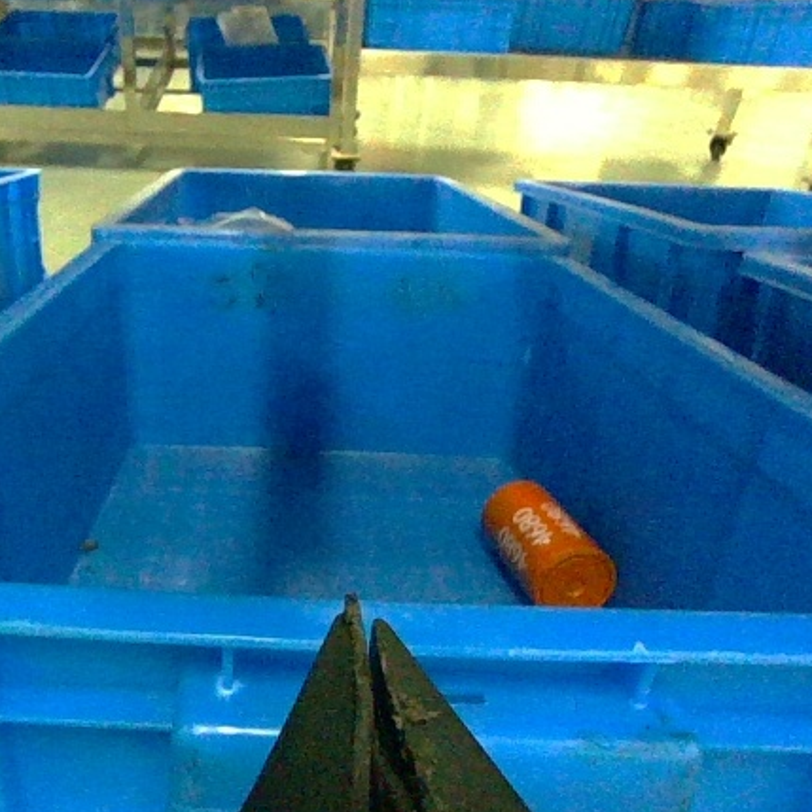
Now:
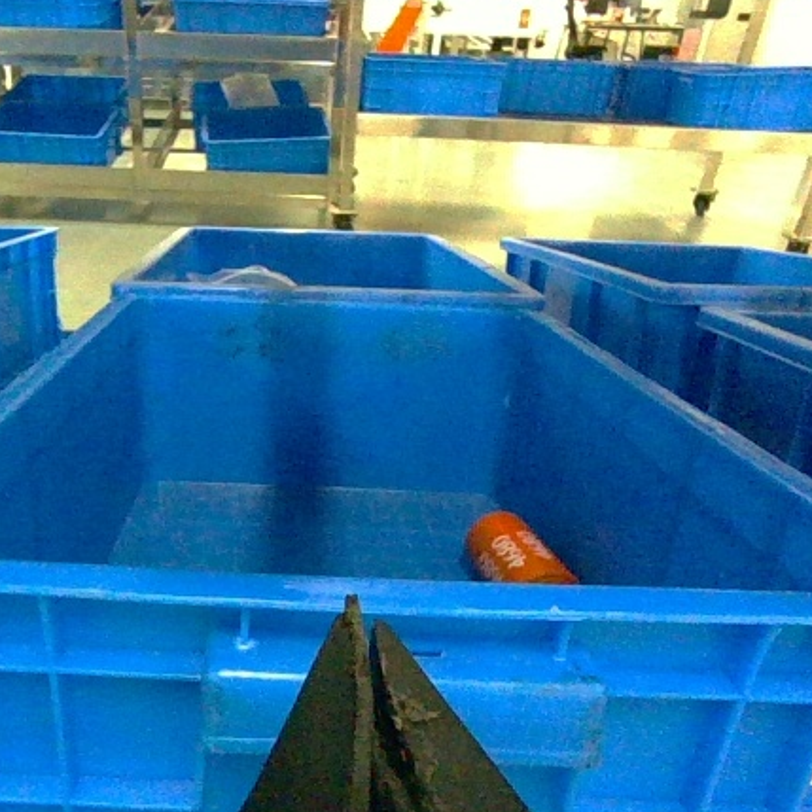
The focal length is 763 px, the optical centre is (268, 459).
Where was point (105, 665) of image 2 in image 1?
[48, 712]
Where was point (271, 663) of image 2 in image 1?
[260, 715]
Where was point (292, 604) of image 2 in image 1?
[286, 643]
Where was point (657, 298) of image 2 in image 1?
[693, 242]
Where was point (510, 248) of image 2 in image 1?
[525, 191]
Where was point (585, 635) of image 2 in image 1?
[671, 672]
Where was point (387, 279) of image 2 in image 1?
[392, 224]
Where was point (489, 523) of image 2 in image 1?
[509, 493]
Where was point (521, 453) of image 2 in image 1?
[543, 414]
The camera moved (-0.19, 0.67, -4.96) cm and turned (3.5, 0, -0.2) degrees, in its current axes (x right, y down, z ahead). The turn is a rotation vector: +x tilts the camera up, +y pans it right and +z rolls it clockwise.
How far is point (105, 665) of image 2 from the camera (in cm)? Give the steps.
In image 1: (48, 712)
Lens distortion: small
Corrected for the turn = (48, 712) rotated by (-3.5, 0, 0.2) degrees = (42, 764)
Disparity in y = 764 - 665 = 99 px
Pixels from centre = 764 - 459 = 305 px
Depth = (focal length × move down - pixels from centre × move ahead) / disparity = (763 × 0.67 - 305 × (-4.96)) / 99 = (511.21 - (-1512.8)) / 99 = 2024.01 / 99 = 20.4 cm
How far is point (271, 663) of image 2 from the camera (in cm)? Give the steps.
In image 1: (260, 715)
Lens distortion: small
Corrected for the turn = (260, 715) rotated by (-3.5, 0, 0.2) degrees = (259, 768)
Disparity in y = 768 - 663 = 105 px
Pixels from centre = 768 - 459 = 309 px
Depth = (focal length × move down - pixels from centre × move ahead) / disparity = (763 × 0.67 - 309 × (-4.96)) / 105 = (511.21 - (-1532.64)) / 105 = 2043.85 / 105 = 19.5 cm
